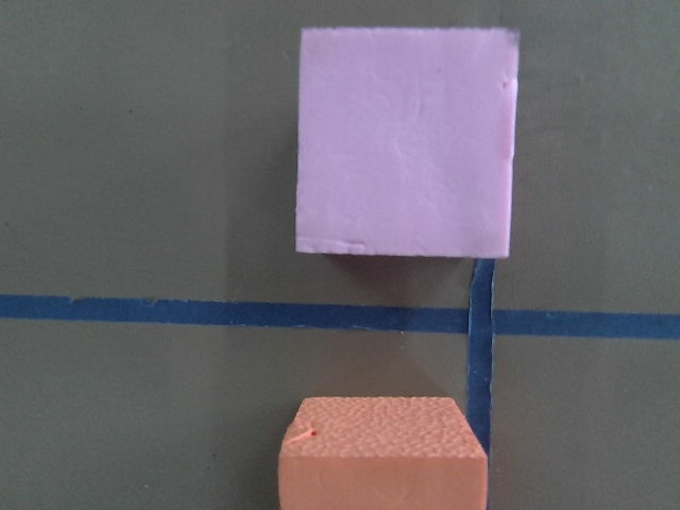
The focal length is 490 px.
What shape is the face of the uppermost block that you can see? It looks roughly square.
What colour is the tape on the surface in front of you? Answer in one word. Blue
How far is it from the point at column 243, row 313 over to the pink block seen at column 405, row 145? 10.1 cm
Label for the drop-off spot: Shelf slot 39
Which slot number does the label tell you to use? Slot 39
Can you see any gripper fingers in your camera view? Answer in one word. No
